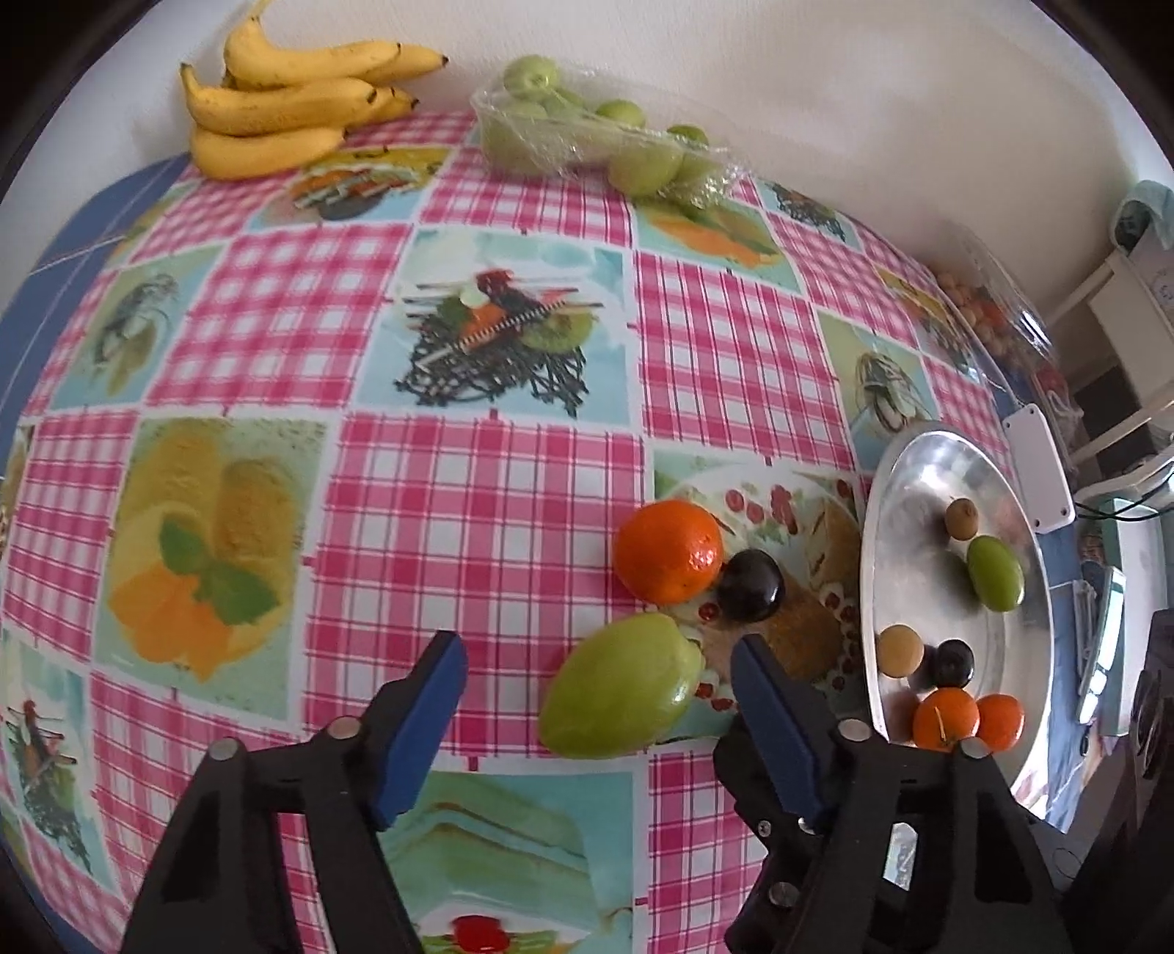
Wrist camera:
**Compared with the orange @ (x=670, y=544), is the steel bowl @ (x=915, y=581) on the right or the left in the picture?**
right

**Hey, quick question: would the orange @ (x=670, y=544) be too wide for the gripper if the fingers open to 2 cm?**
yes

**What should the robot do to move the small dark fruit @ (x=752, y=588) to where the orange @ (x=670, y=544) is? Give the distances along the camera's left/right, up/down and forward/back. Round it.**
left 3 cm; up 2 cm; back 2 cm

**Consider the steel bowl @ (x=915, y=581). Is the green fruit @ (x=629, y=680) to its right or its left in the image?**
left

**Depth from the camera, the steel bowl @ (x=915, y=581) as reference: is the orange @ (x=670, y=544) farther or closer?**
closer

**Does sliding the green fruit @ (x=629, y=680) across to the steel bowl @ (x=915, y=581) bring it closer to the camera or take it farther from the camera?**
farther

